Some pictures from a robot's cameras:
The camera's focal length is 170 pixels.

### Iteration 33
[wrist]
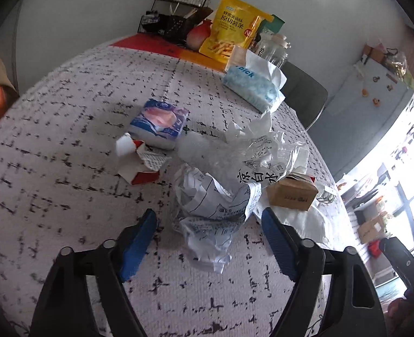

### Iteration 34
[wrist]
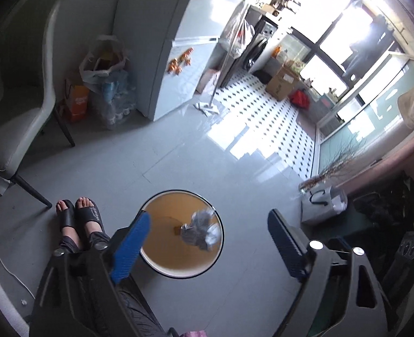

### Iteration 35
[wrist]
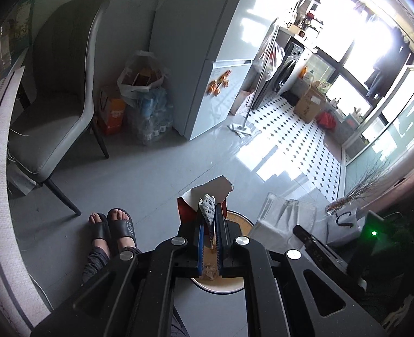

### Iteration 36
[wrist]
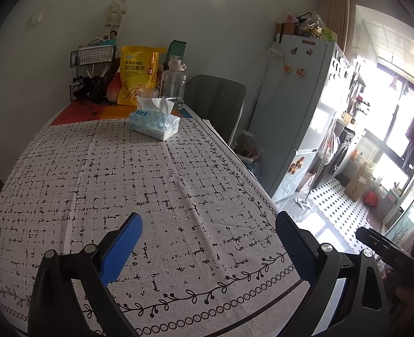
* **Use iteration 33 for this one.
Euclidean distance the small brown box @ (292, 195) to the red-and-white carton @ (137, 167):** 5.8 inches
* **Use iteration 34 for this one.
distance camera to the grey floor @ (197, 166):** 40.5 inches
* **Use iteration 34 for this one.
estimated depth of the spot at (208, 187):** 39.0 inches
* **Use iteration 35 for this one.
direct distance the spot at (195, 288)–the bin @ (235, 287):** 15.7 inches
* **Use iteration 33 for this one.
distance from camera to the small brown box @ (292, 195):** 5.5 inches
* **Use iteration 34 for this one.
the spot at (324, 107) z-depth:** 80.9 inches
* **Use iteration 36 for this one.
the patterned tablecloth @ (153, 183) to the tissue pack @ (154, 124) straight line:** 8.1 inches
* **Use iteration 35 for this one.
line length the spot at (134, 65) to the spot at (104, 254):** 40.3 inches
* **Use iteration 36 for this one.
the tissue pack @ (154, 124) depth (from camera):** 18.0 inches
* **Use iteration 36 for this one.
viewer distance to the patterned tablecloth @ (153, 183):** 13.0 inches
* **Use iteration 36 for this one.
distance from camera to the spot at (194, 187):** 13.7 inches
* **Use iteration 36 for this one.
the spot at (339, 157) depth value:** 64.3 inches
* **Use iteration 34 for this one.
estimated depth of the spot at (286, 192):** 48.6 inches
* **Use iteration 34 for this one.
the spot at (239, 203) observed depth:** 39.9 inches
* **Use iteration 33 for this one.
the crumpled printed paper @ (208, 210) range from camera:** 3.9 inches
